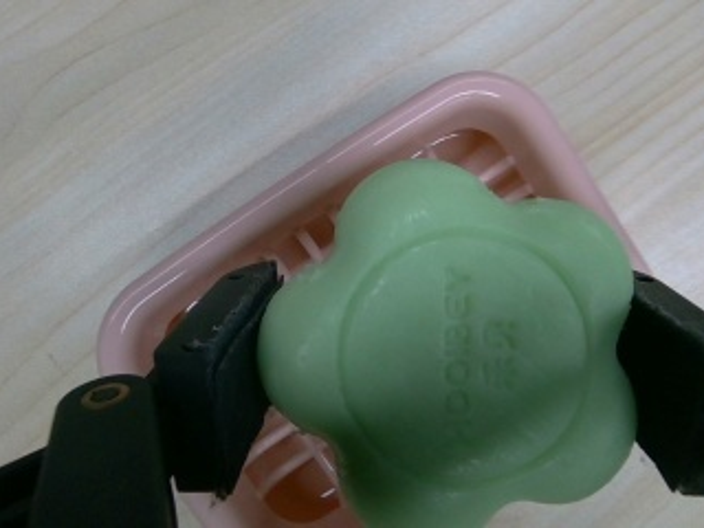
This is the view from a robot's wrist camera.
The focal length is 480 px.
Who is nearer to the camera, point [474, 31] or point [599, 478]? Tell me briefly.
Point [599, 478] is in front.
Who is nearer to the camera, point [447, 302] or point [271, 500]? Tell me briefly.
Point [447, 302].
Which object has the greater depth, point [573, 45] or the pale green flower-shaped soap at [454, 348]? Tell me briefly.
Point [573, 45].
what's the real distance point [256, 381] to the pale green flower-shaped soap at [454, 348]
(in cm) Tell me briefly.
Around 3.4 centimeters, point to point.
